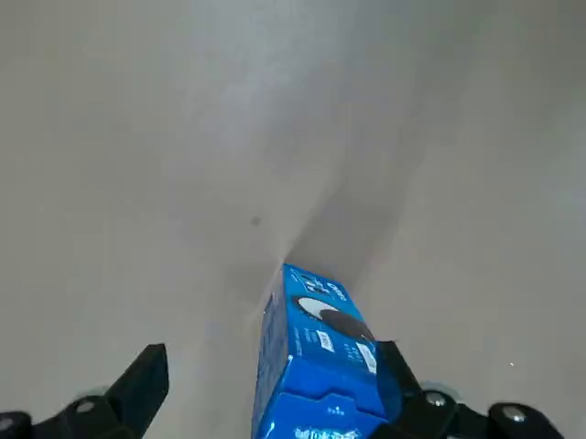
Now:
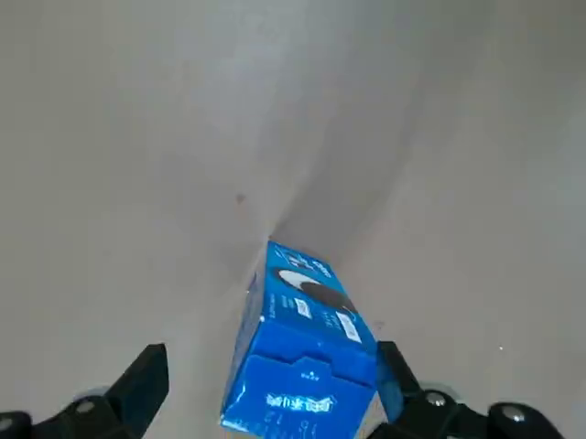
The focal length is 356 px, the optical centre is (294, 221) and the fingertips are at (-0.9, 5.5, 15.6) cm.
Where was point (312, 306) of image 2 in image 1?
[334, 338]
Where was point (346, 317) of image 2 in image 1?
[366, 348]
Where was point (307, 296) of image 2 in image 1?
[327, 326]
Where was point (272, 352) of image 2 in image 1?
[300, 389]
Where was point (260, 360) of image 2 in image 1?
[288, 397]
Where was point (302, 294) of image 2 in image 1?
[322, 325]
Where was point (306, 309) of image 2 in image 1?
[329, 343]
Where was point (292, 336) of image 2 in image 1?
[318, 373]
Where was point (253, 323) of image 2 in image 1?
[278, 356]
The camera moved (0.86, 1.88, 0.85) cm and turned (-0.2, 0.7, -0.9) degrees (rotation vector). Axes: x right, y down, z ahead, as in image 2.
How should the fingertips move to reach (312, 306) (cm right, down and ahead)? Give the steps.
Same point in image 1: (334, 338)
Lens distortion: small
With the camera's turn undone = (334, 338) rotated by (0.2, -0.7, 0.9) degrees = (328, 337)
Disparity in y = 337 − 306 = 31 px
Pixels from centre = 337 − 221 = 116 px
Depth = (focal length × move down − pixels from centre × move ahead) ÷ disparity = (356 × 1.88 − 116 × 0.85) ÷ 31 = (669.28 − 98.6) ÷ 31 = 570.68 ÷ 31 = 18.4 cm
Right of the camera = (x − centre x) × depth ÷ focal length = (312 − 294) × 18.4 ÷ 356 = 0.9 cm
Down from the camera = (y − centre y) × depth ÷ focal length = (306 − 221) × 18.4 ÷ 356 = 4.4 cm
Offset = (right, down, depth) − fingertips = (0.9, 4.4, 18.4) − (-0.9, 5.5, 15.6) = (1.8, -1.1, 2.8) cm
Between the fingers? no
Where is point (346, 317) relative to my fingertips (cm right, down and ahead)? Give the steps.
Same point in image 1: (366, 348)
Lens distortion: small
With the camera's turn undone = (366, 348) rotated by (0.2, -0.7, 0.9) degrees = (359, 347)
Disparity in y = 347 − 317 = 30 px
Pixels from centre = 347 − 221 = 126 px
Depth = (focal length × move down − pixels from centre × move ahead) ÷ disparity = (356 × 1.88 − 126 × 0.85) ÷ 30 = (669.28 − 107.1) ÷ 30 = 562.18 ÷ 30 = 18.7 cm
Right of the camera = (x − centre x) × depth ÷ focal length = (346 − 294) × 18.7 ÷ 356 = 2.7 cm
Down from the camera = (y − centre y) × depth ÷ focal length = (317 − 221) × 18.7 ÷ 356 = 5.0 cm
Offset = (right, down, depth) − fingertips = (2.7, 5.0, 18.7) − (-0.9, 5.5, 15.6) = (3.6, -0.5, 3.1) cm
Between the fingers? no
